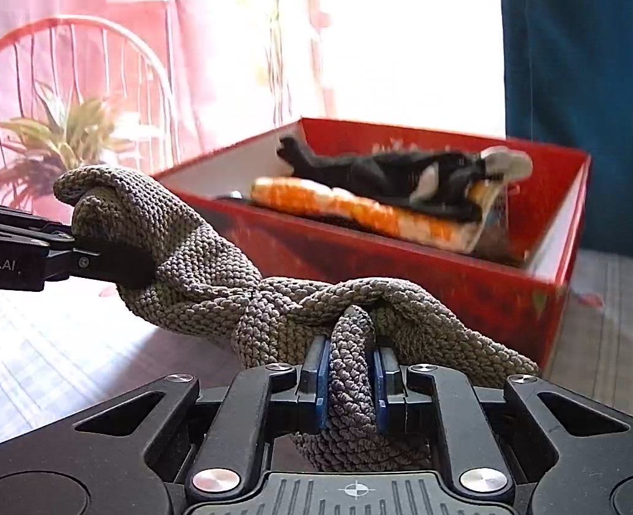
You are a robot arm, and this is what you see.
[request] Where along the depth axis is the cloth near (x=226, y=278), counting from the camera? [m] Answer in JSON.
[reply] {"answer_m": 0.199}
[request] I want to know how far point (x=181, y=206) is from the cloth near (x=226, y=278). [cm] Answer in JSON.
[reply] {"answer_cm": 4.8}
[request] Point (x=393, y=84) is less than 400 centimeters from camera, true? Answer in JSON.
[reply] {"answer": true}
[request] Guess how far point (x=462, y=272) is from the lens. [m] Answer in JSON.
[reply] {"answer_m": 0.193}
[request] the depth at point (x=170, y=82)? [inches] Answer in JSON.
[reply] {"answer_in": 27.9}
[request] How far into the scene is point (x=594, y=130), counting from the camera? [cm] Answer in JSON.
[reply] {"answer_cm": 41.2}
